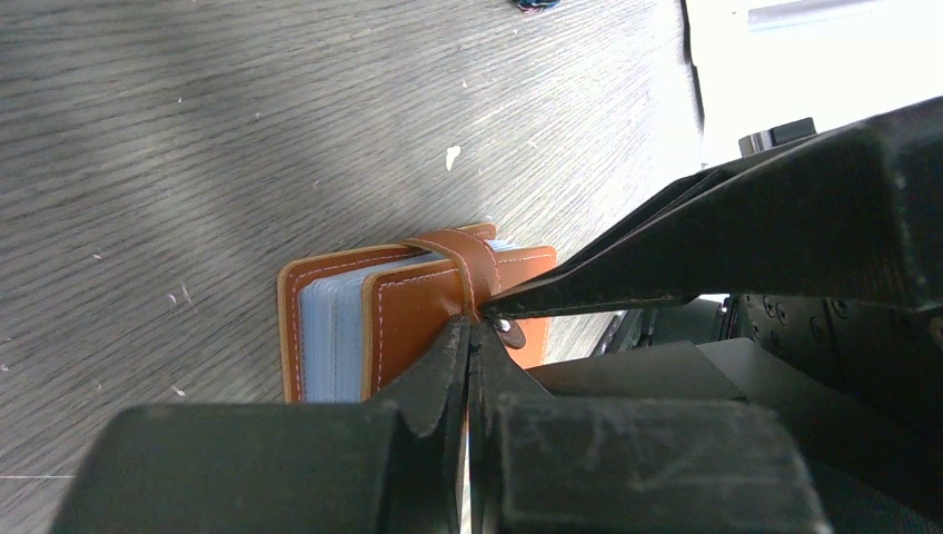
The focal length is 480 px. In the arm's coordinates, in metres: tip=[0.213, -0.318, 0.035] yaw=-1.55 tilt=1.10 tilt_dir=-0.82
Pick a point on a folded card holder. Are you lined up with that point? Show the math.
Folded card holder: pixel (412, 313)
Where the gripper would land if it went straight down: (463, 327)
Gap right in the image ≈ -0.025 m
Gap up in the image ≈ 0.012 m
Image right, in the arm's axes = (cos(yaw), sin(yaw)) = (cos(-1.55), sin(-1.55)) = (0.021, -1.000)
Image up, in the arm's axes = (-sin(yaw), cos(yaw)) = (1.000, 0.021)
Move = gap right · image right + gap up · image up = -0.025 · (0.021, -1.000) + 0.012 · (1.000, 0.021) = (0.011, 0.025) m
Goal = tip + move = (0.213, -0.318) + (0.011, 0.025) = (0.224, -0.293) m
Distance to move = √(0.011² + 0.025²) = 0.027 m
Lined up (within 0.02 m)? 0.027 ≥ 0.02, so no
